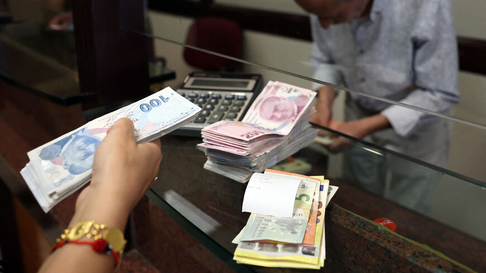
Question: Let me know the depth of the red cord bracelet seen at (95,246).
A) 21.5 cm B) 46.7 cm
Answer: B)

Question: Can you tell me whether the calculator seen at (218,97) or the gold bracelet seen at (98,237) is closer to the camera?
A) the gold bracelet B) the calculator
Answer: A)

Question: Find out if the pink banknote seen at (279,107) is farther than 38 cm from the camera
A) Yes B) No
Answer: A)

Question: Could you tell me how far apart the calculator seen at (218,97) and the red cord bracelet seen at (95,246) really are?
A) 85.0 cm B) 53.6 cm C) 33.8 cm
Answer: C)

Question: Is distance camera to the point at (198,175) smaller than 38 cm?
A) No B) Yes
Answer: A)

Question: How far would I have to move to get from the pink banknote seen at (279,107) to the gold bracelet seen at (98,237) in a straight line?
A) 31.1 cm B) 20.3 cm
Answer: A)

Question: Looking at this photo, what's the depth of the point at (268,113)?
A) 15.6 cm B) 147.6 cm C) 69.8 cm D) 33.0 cm
Answer: C)

Question: I need to know: is the point at (290,102) over 100 cm from the camera?
A) No B) Yes
Answer: A)

